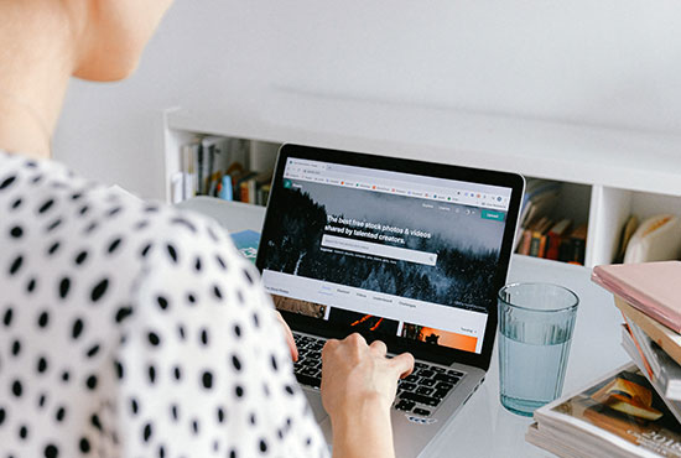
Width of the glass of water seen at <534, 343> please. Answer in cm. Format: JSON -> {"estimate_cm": 8}
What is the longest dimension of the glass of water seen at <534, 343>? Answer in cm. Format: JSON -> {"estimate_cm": 15}
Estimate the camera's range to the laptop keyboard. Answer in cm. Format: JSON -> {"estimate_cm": 142}
